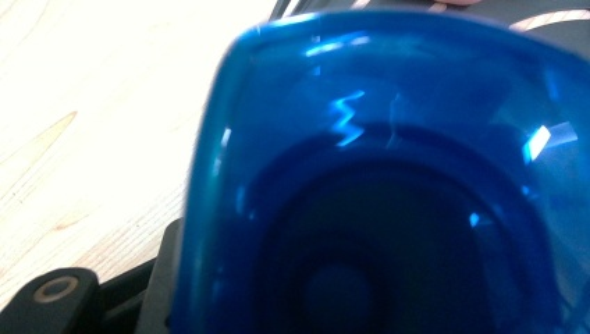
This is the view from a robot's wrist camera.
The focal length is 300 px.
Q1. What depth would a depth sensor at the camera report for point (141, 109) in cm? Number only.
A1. 20

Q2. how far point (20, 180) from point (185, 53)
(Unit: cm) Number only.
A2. 13

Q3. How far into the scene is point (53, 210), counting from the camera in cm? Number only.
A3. 19

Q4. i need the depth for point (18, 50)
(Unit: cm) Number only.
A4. 20

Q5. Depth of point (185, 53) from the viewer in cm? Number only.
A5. 20

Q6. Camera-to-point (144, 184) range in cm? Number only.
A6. 19

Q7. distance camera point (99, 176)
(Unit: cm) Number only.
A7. 19

